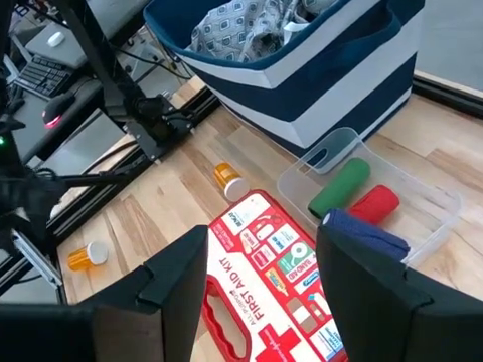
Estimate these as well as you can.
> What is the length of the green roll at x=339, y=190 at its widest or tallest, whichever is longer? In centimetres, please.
Best guess, 10.9 centimetres.
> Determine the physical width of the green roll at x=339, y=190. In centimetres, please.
Approximately 3.9 centimetres.
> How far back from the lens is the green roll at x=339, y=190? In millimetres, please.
The green roll at x=339, y=190 sits about 470 millimetres away.
